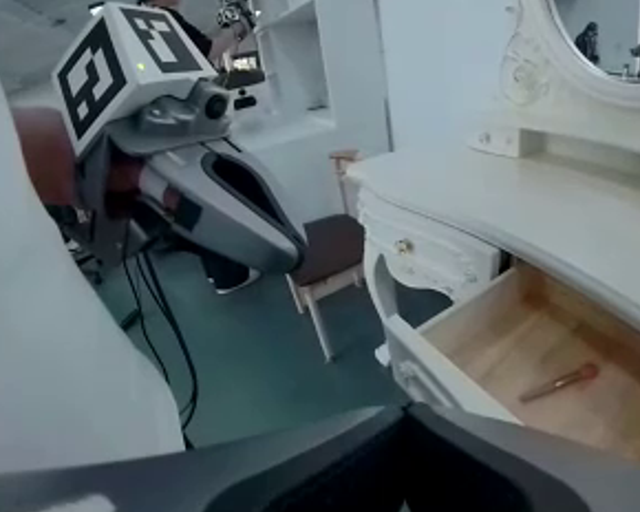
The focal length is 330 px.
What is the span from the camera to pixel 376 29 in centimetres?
120.1

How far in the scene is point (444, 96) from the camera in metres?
1.012

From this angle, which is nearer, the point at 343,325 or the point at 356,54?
the point at 356,54

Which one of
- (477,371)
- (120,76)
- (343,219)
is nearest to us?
(120,76)

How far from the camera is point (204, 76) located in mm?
215

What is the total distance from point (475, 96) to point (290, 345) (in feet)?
4.009

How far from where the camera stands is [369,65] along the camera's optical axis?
1264mm

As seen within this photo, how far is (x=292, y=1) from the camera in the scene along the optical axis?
49.70 inches

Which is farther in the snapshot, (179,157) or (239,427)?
(239,427)

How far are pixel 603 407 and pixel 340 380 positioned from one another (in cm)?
102.8

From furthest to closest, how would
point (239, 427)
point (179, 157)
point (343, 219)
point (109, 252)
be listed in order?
1. point (343, 219)
2. point (239, 427)
3. point (109, 252)
4. point (179, 157)

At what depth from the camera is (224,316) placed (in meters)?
1.763

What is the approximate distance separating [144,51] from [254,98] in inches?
97.24

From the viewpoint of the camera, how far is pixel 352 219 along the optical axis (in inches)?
55.11

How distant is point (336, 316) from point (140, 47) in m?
1.447

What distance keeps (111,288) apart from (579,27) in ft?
9.213

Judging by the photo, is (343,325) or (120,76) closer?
(120,76)

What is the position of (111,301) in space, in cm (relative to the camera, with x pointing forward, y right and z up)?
(215.1, -138.6, -29.1)

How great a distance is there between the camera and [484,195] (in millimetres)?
551

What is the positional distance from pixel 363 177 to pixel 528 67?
19.58 inches

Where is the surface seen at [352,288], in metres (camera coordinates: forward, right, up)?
(1.692, 0.158, -0.163)

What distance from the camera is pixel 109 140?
0.178m

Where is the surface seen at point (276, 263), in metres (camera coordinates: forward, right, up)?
(0.205, -0.026, -0.005)
